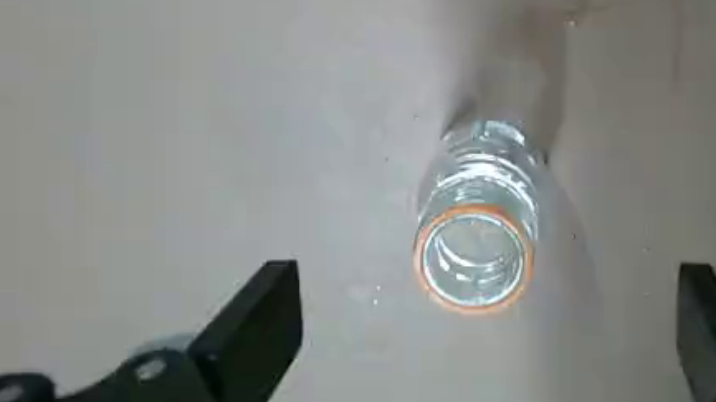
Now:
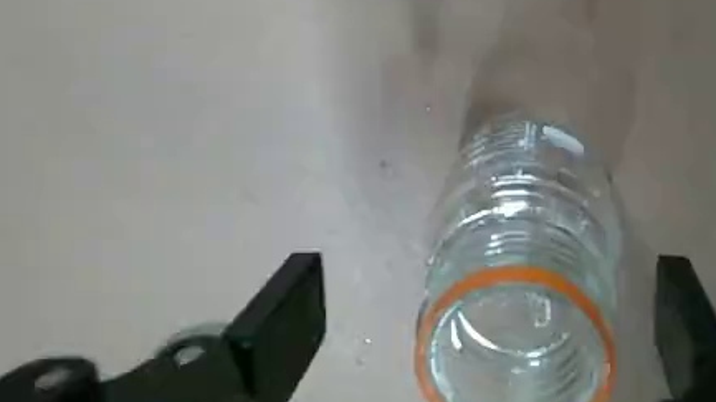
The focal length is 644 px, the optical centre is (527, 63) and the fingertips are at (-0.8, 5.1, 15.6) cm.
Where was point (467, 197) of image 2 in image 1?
[443, 171]
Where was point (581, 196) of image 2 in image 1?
[517, 167]
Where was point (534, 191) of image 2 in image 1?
[488, 165]
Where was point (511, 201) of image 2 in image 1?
[471, 169]
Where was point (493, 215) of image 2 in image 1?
[460, 178]
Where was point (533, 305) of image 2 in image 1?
[481, 231]
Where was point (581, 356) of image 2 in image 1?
[511, 259]
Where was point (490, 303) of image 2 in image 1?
[455, 230]
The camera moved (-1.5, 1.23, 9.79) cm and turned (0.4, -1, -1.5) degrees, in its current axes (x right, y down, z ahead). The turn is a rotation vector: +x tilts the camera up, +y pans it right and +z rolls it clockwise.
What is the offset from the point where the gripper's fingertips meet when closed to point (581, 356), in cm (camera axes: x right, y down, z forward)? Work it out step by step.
Match in image 1: (511, 259)
Lens distortion: small
Without the rotation = (511, 259) rotated by (-0.4, 1, 1.5) degrees = (517, 264)
Shift in y = 264 - 356 = -92 px
Pixels from centre = 264 - 63 = 201 px
Depth = (focal length * move down - pixels from centre * move ahead) / shift = (644 * 1.23 - 201 * 9.79) / (-92) = (792.12 - 1967.79) / (-92) = -1175.67 / (-92) = 12.8 cm
Right of the camera = (x - centre x) * depth / focal length = (581 - 527) * 12.8 / 644 = 1.1 cm
Down from the camera = (y - centre y) * depth / focal length = (356 - 63) * 12.8 / 644 = 5.8 cm
From the fingertips = (right, down, depth) - fingertips = (1.1, 5.8, 12.8) - (-0.8, 5.1, 15.6) = (1.9, 0.7, -2.8) cm
Between the fingers? maybe
